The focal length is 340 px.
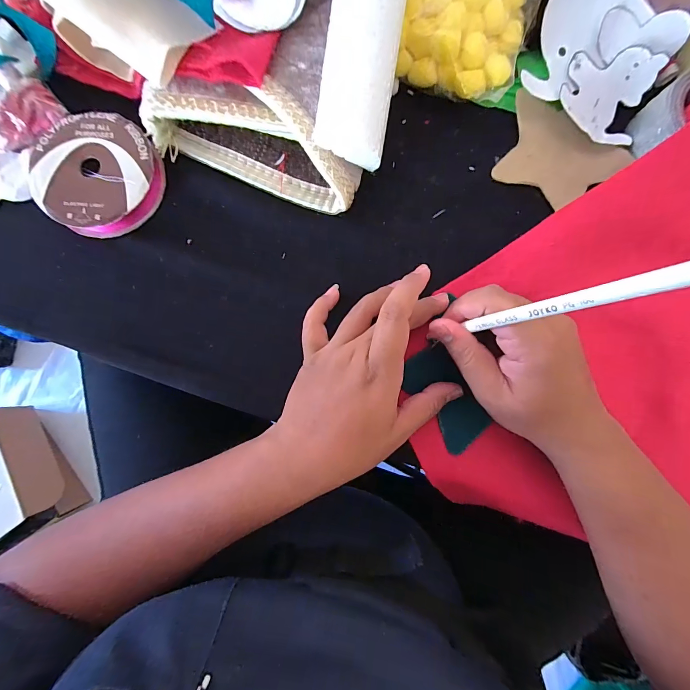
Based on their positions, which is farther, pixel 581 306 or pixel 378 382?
pixel 378 382

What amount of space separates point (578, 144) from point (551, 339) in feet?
0.651

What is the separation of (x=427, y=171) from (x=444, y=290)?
4.15 inches

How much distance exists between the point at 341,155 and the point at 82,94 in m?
0.225

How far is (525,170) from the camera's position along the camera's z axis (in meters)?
0.285

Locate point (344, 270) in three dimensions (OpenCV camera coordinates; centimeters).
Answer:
(-0.1, -6.1, 27.8)

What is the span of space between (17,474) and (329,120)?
84.8 centimetres

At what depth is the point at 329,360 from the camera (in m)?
0.242

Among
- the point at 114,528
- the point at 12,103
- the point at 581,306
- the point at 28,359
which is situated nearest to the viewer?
the point at 581,306

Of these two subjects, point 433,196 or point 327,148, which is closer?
point 327,148

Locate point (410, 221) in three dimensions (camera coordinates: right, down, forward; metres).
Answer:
(0.055, -0.104, 0.286)

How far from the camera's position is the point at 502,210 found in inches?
11.33

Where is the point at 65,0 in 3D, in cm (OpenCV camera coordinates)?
(-19.2, -23.6, 23.3)

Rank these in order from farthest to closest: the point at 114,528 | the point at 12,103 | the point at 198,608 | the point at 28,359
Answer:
1. the point at 28,359
2. the point at 12,103
3. the point at 114,528
4. the point at 198,608

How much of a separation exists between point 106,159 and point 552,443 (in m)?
0.394

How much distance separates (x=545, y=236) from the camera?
10.33 inches

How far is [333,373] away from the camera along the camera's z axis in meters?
0.235

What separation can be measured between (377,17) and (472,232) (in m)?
0.162

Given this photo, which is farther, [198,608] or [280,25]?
[280,25]

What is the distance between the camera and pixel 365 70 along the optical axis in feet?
0.744

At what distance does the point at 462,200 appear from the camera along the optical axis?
28.9 cm

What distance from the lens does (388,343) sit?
22.3 cm

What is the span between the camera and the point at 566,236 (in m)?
0.260
